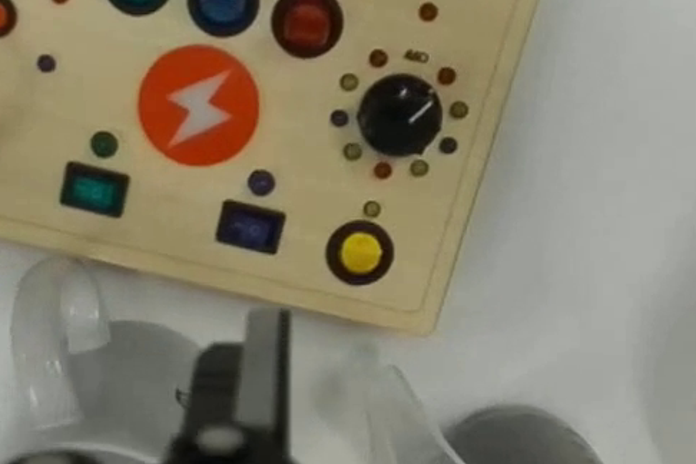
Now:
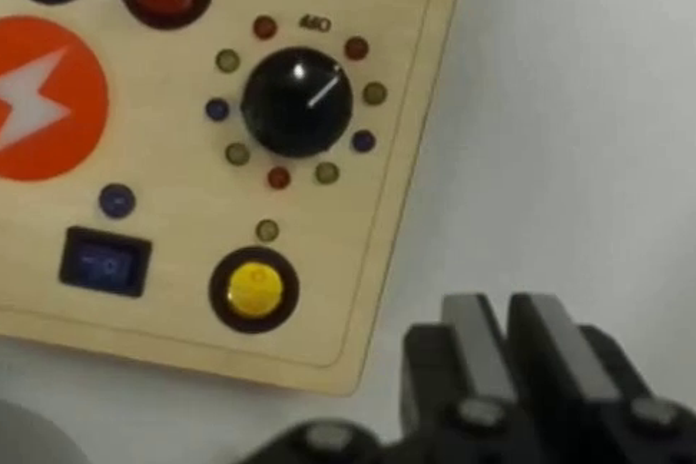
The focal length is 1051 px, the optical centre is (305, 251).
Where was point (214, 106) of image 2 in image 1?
[337, 115]
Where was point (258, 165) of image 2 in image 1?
[367, 160]
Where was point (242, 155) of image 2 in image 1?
[356, 152]
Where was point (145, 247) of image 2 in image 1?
[280, 217]
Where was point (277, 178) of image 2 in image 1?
[381, 170]
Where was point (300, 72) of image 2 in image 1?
[403, 93]
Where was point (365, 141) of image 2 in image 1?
[450, 145]
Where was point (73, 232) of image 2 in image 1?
[228, 204]
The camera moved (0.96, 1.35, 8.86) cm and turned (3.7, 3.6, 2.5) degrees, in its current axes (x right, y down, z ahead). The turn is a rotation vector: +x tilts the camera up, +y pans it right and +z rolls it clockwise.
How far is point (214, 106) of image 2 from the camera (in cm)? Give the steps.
Match in image 1: (337, 115)
Lens distortion: small
Corrected for the turn = (337, 115) rotated by (-3.7, -3.6, -2.5) degrees = (266, 184)
Parallax in y = 184 - 106 = 78 px
Pixels from centre = 184 - 251 = -67 px
Depth = (focal length * move down - pixels from centre * move ahead) / parallax = (1051 * 1.35 - (-67) * 8.86) / 78 = (1418.85 - (-593.62)) / 78 = 2012.47 / 78 = 25.8 cm
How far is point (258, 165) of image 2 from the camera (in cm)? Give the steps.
Match in image 1: (367, 160)
Lens distortion: small
Corrected for the turn = (367, 160) rotated by (-3.7, -3.6, -2.5) degrees = (298, 227)
Parallax in y = 227 - 165 = 62 px
Pixels from centre = 227 - 251 = -24 px
Depth = (focal length * move down - pixels from centre * move ahead) / parallax = (1051 * 1.35 - (-24) * 8.86) / 62 = (1418.85 - (-212.64)) / 62 = 1631.49 / 62 = 26.3 cm
